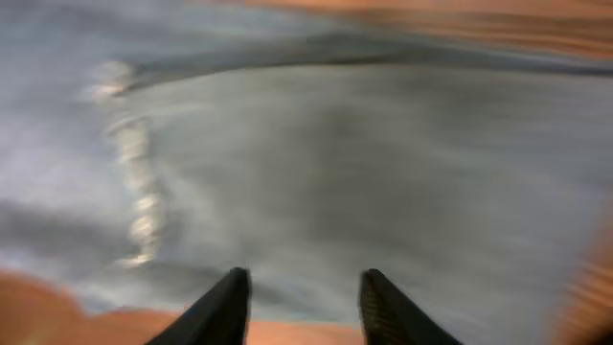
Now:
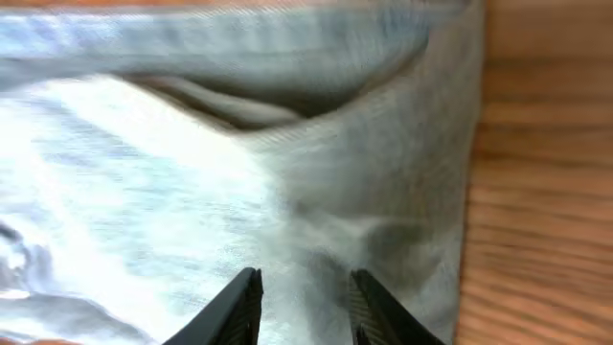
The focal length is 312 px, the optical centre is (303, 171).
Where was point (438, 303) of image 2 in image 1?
[549, 275]
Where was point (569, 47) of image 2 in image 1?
out of view
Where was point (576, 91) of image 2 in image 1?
out of view
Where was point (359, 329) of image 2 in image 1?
on the gripper
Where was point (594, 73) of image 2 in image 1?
out of view
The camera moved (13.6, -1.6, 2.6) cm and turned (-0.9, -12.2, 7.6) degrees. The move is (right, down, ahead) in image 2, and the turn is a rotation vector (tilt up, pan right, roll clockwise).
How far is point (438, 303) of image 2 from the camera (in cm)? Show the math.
In image 1: (549, 275)
Lens distortion: small
Corrected for the turn = (549, 275) rotated by (0.9, 12.2, -7.6) degrees = (695, 247)
Disparity in x = 695 − 438 = 257 px
Pixels from centre = 695 − 303 = 392 px
Depth = (focal length × move right − pixels from centre × move ahead) ÷ disparity = (312 × 13.6 − 392 × 2.6) ÷ 257 = (4243.2 − 1019.2) ÷ 257 = 3224 ÷ 257 = 12.5 cm
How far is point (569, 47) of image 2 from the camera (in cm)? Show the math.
In image 1: out of view, so can't triangulate
Estimated depth ≈ 8.0 cm
